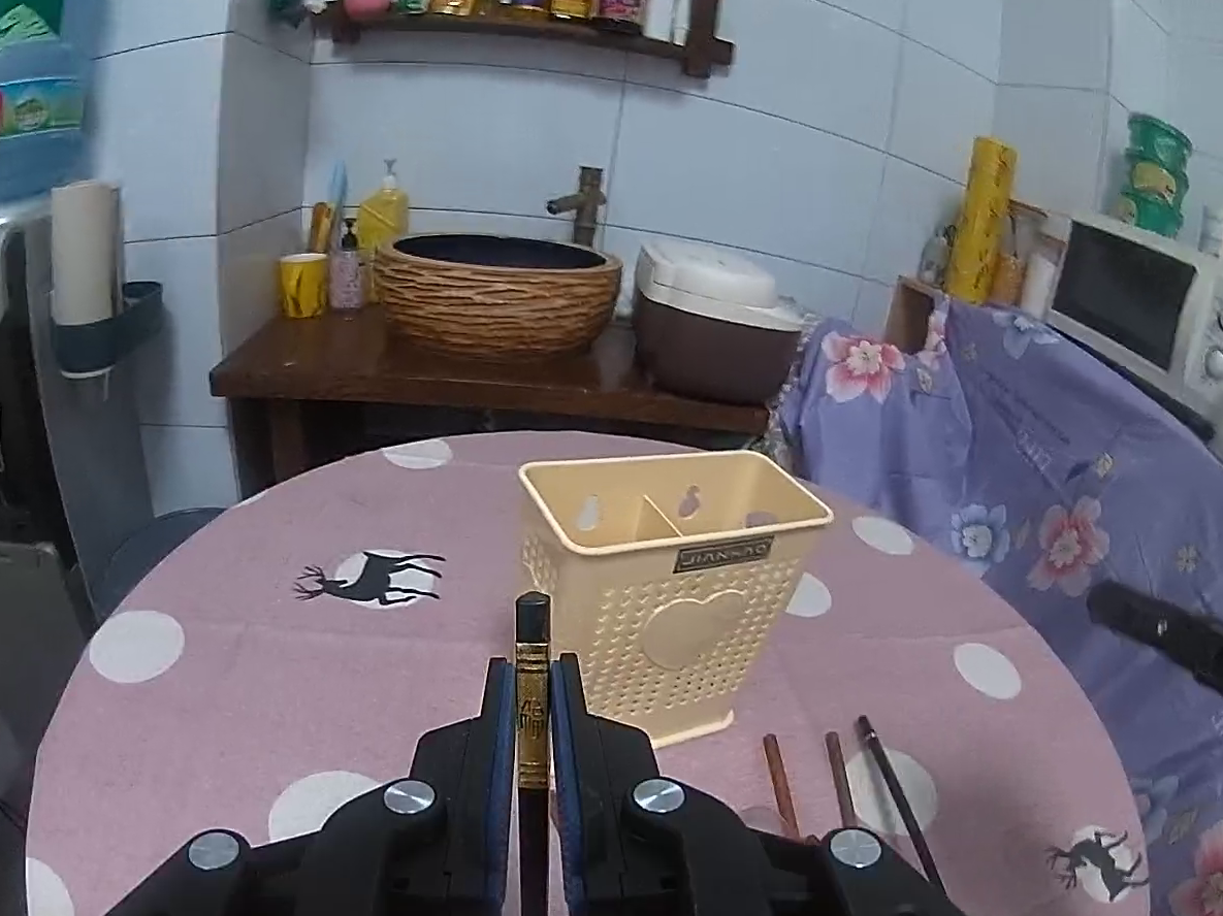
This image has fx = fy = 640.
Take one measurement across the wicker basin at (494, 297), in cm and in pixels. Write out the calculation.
Physical size ~ 34.7 cm
Opposite edges: (373, 286), (614, 309)
Apparent size = sqrt((614 - 373)**2 + (309 - 286)**2) = 242 px
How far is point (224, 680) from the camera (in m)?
0.345
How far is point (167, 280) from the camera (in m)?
0.758
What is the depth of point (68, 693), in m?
0.306
